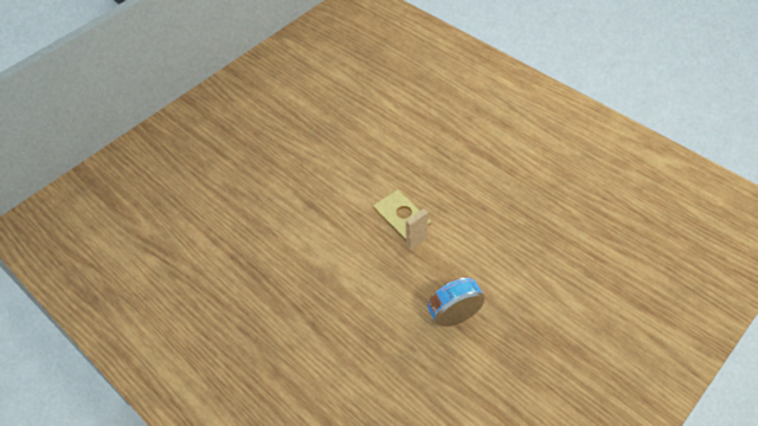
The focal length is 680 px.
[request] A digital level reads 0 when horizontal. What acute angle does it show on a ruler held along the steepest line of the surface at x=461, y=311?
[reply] 90 deg.
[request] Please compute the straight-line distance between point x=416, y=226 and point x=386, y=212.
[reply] 9.8 centimetres.
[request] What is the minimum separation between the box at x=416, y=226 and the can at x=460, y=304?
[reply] 12.3 centimetres.
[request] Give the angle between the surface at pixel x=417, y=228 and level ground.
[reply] 90 deg.
